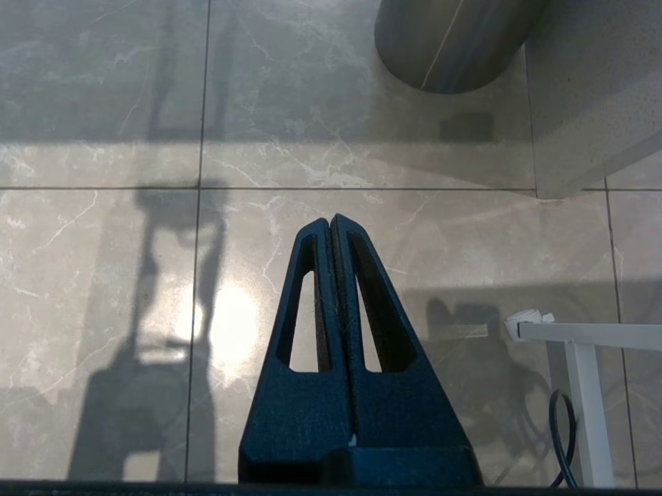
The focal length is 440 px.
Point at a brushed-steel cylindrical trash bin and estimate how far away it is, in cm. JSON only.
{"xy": [447, 40], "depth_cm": 56.2}
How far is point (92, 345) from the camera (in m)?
0.635
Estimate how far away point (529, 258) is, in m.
0.622
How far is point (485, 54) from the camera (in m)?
0.584
